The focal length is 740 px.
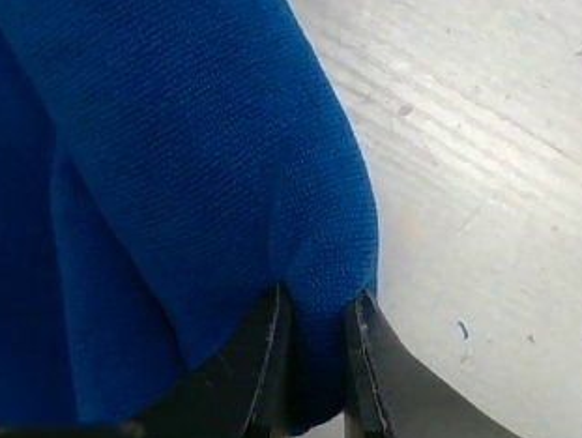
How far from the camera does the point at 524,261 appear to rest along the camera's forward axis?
200 mm

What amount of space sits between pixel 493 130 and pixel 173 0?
0.316ft

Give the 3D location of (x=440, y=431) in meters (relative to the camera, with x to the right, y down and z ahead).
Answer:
(0.016, 0.023, 0.079)

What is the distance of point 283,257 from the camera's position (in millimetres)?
140

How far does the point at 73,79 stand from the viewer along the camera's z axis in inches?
5.81

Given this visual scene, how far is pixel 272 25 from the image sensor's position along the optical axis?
0.478 feet

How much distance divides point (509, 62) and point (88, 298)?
0.12 m

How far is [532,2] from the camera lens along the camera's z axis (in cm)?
19.6

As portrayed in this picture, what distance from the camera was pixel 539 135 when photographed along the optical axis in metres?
0.20

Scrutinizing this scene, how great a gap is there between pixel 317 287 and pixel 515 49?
101 millimetres

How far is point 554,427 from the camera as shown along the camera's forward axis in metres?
0.20

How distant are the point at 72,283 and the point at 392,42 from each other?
101mm

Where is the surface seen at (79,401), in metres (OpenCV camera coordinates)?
(-0.047, 0.041, 0.167)

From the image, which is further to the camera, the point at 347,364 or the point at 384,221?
the point at 384,221

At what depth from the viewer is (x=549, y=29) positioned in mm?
197

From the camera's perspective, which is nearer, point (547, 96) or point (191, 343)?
point (191, 343)

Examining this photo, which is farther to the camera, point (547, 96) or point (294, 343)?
point (547, 96)

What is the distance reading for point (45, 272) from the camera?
0.18 metres

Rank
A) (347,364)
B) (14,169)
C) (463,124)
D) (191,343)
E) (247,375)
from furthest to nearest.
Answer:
(463,124)
(14,169)
(191,343)
(347,364)
(247,375)

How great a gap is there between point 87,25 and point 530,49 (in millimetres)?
117

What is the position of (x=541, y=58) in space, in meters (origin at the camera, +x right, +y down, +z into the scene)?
(0.068, -0.044, 0.197)

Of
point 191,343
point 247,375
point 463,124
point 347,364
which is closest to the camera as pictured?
point 247,375
